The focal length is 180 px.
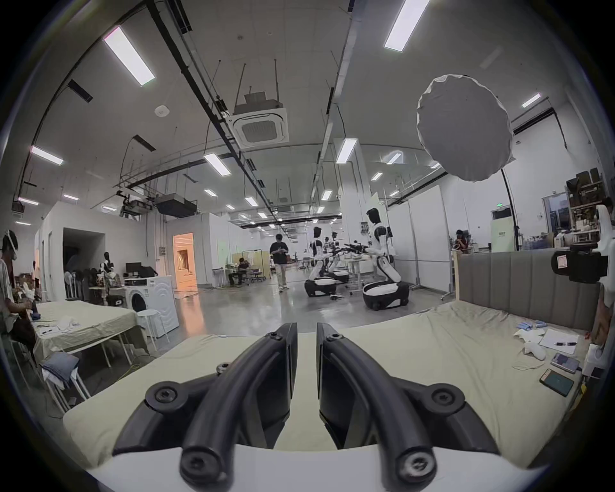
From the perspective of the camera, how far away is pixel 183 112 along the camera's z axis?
3380 millimetres

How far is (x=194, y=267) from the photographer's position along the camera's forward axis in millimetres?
6813

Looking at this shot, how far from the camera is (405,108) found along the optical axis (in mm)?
4185

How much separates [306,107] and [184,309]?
639.2 cm

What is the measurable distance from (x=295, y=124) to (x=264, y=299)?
5.509 metres

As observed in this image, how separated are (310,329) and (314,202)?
731.3 cm

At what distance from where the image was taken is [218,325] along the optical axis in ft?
8.312

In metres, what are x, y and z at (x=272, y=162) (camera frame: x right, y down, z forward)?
(-1.541, -3.716, 7.406)

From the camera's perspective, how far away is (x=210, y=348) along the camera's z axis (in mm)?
859

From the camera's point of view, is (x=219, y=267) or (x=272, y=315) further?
(x=219, y=267)

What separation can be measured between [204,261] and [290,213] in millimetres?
4616

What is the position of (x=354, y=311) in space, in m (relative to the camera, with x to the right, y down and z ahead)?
(0.735, 1.022, 2.711)

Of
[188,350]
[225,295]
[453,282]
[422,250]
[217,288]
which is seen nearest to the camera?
[188,350]

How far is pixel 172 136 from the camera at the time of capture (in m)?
4.176

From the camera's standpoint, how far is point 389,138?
6.062 metres

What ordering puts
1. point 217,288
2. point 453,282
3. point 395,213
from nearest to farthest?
point 453,282, point 395,213, point 217,288

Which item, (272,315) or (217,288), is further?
(217,288)

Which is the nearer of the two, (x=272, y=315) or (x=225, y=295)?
(x=272, y=315)

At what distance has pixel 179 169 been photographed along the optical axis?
4044mm

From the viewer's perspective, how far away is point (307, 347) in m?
0.868

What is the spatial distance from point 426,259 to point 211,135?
6.759m

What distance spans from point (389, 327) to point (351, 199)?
19.834ft

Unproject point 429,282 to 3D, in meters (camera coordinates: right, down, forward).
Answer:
(2.284, 0.662, 2.881)
